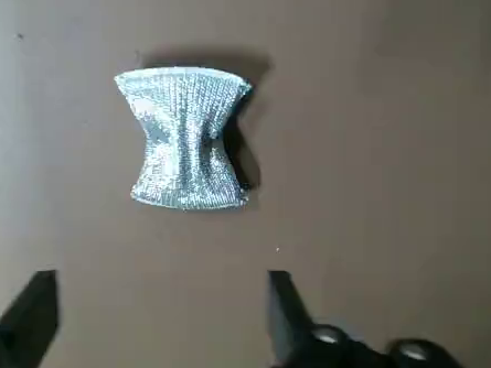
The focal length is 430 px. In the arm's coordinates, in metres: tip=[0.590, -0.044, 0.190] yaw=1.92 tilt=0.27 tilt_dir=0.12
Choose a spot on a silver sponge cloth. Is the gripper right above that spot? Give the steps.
Silver sponge cloth: at (184, 138)
Spot straight below the gripper: (192, 122)
Gap right in the image ~ -0.006 m
Gap up in the image ~ -0.013 m
Image right, in the arm's axes = (cos(yaw), sin(yaw)) = (cos(1.92), sin(1.92)) = (-0.342, 0.940)
Image up, in the arm's axes = (-sin(yaw), cos(yaw)) = (-0.940, -0.342)
Move = gap right * image right + gap up * image up = -0.006 * (-0.342, 0.940) + (-0.013) * (-0.940, -0.342) = (0.014, -0.001) m
Goal = tip + move = (0.590, -0.044) + (0.014, -0.001) = (0.604, -0.045) m
Distance to move = sqrt(0.014**2 + (-0.001)**2) = 0.014 m
Lined up (within 0.02 m)? 0.014 < 0.02, so yes
